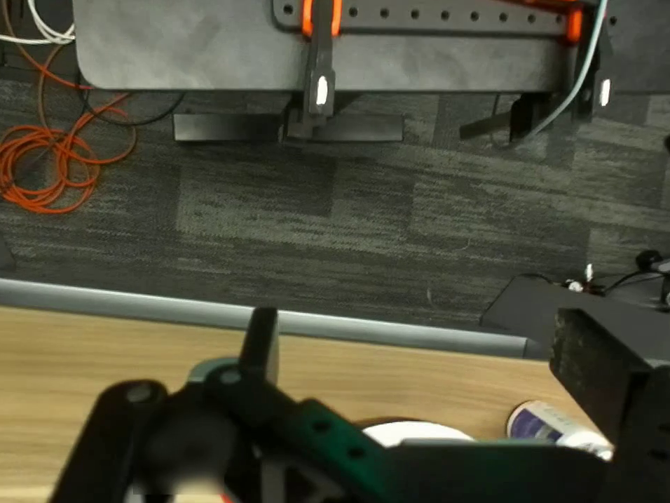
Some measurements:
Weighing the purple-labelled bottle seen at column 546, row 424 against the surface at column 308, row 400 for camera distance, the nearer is the surface at column 308, row 400.
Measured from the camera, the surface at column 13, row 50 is 135.2 centimeters away.
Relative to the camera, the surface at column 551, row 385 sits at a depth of 42.0 centimeters.
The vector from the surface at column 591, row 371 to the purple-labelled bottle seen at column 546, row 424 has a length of 28.4 centimeters.
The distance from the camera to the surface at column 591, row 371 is 13.9 centimeters.
